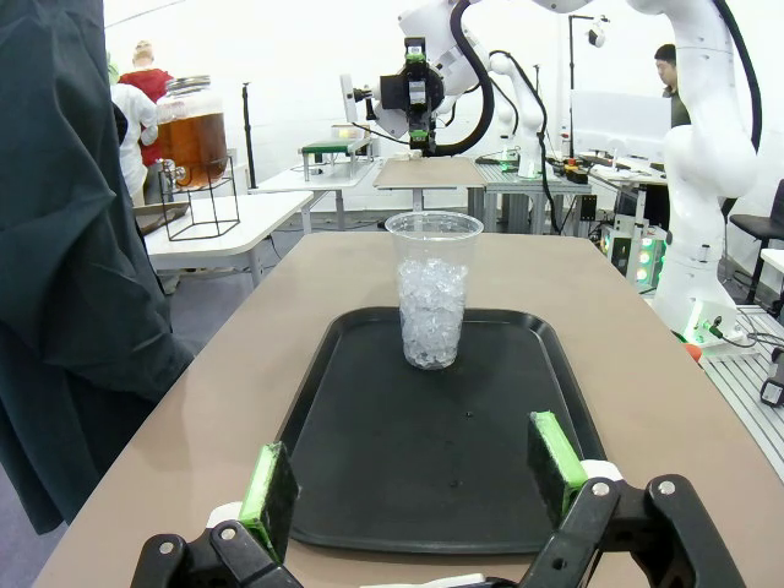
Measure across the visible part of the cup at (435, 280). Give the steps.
Physical size ≈ 16.1 cm
Edge pixels: (435, 211), (435, 369)
Size in the image = 369 − 211 = 158 px
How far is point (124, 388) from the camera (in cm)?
40.1
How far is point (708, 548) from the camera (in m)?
0.066
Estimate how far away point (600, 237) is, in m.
2.491
